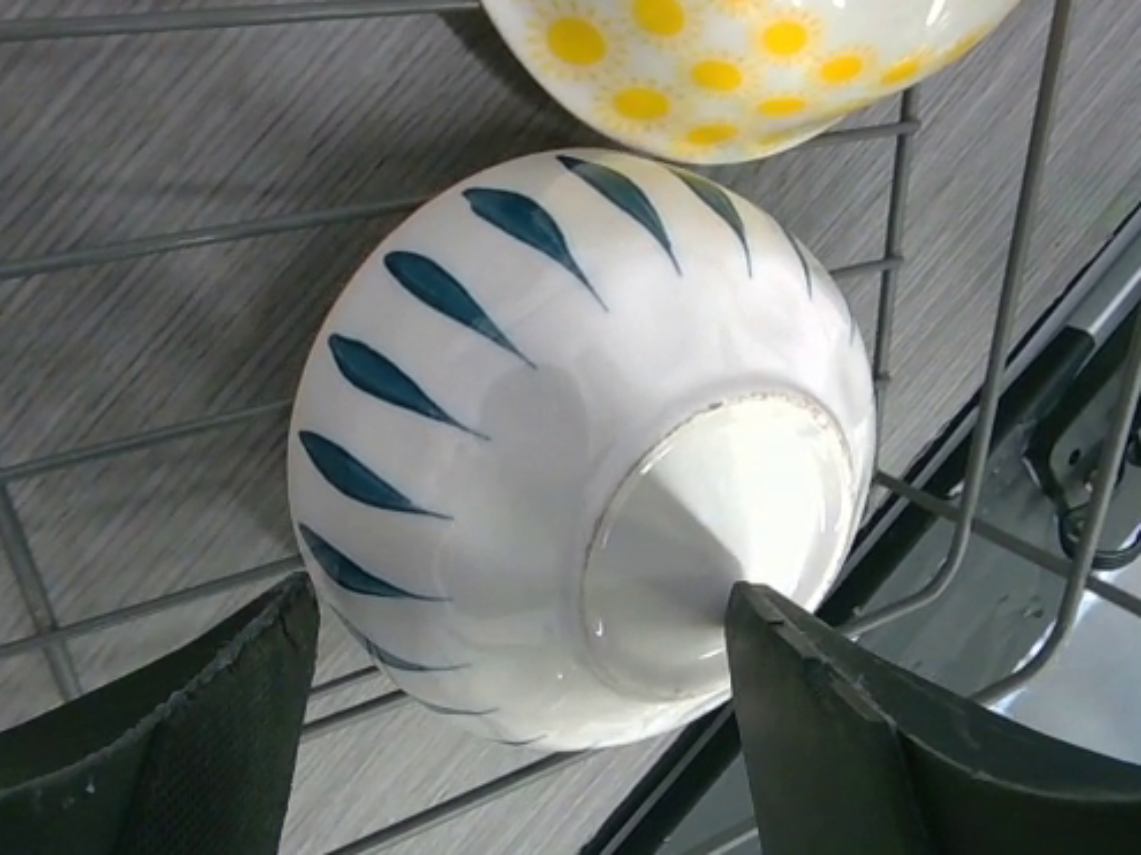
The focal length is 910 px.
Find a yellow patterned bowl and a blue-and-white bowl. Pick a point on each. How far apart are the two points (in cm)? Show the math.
Yellow patterned bowl: at (701, 38), depth ~ 12.9 cm
Blue-and-white bowl: at (584, 402), depth ~ 12.7 cm
Gap in the image plane ~ 5.5 cm
Depth gap = 12.9 - 12.7 = 0.2 cm
Straight-line distance = sqrt(gap in the image plane**2 + depth gap**2) = sqrt(5.5**2 + 0.2**2) = 5.5 cm
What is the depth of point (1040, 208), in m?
0.267
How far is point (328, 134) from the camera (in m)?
0.163
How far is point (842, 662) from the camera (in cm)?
10.3
